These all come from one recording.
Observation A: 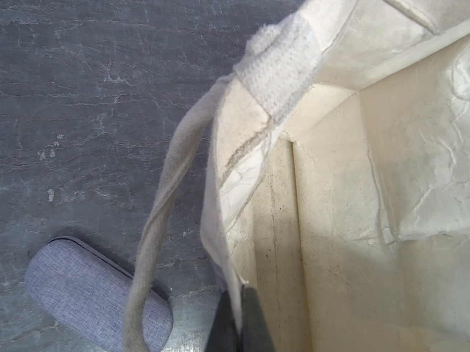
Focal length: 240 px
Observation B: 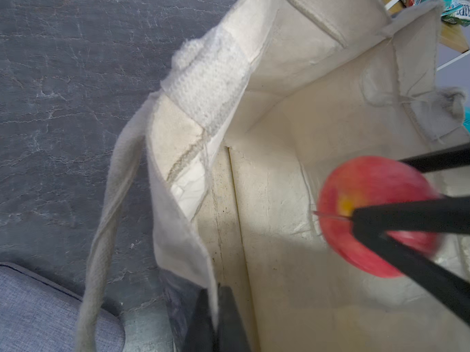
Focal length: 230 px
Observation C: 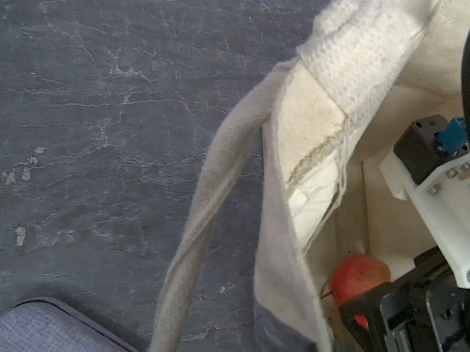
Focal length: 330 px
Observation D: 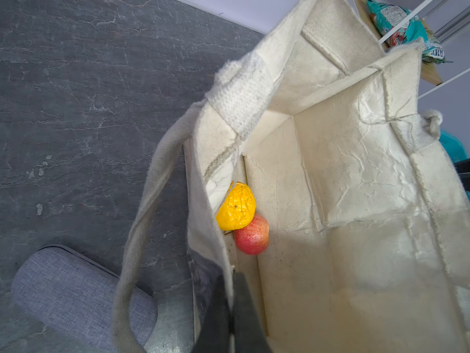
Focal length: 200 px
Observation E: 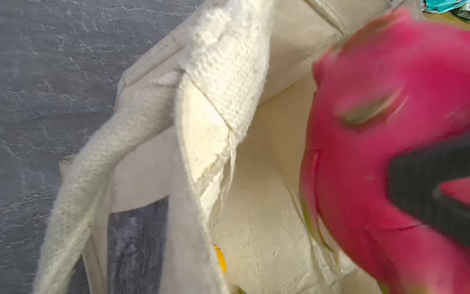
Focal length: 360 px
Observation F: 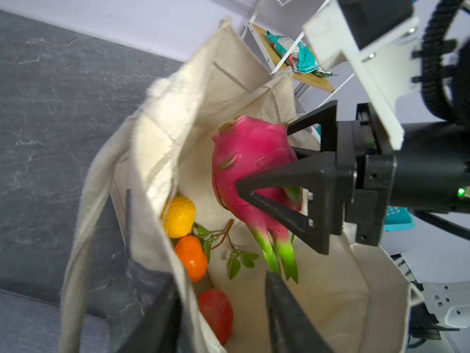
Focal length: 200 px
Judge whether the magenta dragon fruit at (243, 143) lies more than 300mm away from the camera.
No
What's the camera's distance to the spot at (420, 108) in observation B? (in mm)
207mm
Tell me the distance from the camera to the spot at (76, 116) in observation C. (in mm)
350mm
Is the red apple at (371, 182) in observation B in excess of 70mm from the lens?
Yes
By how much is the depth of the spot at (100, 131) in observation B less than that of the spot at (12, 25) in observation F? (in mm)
69mm
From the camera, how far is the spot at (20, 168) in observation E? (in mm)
349mm
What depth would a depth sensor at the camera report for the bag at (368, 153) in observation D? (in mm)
236mm
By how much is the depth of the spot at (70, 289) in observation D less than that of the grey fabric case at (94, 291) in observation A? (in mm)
36mm
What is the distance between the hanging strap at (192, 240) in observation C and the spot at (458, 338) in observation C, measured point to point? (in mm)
144mm
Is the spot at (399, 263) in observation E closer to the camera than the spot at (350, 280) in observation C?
Yes
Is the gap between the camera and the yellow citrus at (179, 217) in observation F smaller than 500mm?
Yes
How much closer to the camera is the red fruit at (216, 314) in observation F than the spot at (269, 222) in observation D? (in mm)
79mm
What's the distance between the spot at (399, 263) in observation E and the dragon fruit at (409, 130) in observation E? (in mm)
43mm
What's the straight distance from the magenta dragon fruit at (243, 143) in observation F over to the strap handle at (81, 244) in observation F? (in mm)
128mm
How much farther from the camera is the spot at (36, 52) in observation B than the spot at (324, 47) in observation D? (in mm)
131mm
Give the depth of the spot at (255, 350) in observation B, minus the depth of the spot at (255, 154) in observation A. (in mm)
212mm
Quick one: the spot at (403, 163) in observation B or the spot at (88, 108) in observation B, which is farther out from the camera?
The spot at (88, 108) in observation B
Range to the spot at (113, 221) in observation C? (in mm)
326mm
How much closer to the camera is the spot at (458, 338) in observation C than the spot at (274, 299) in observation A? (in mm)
164mm
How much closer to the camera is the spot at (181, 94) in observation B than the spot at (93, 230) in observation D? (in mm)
172mm
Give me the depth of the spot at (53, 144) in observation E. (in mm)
378mm
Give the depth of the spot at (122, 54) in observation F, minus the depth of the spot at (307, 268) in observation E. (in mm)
159mm
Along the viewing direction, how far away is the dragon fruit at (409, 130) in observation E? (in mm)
118mm
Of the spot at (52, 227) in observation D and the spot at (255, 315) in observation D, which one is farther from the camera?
The spot at (52, 227) in observation D
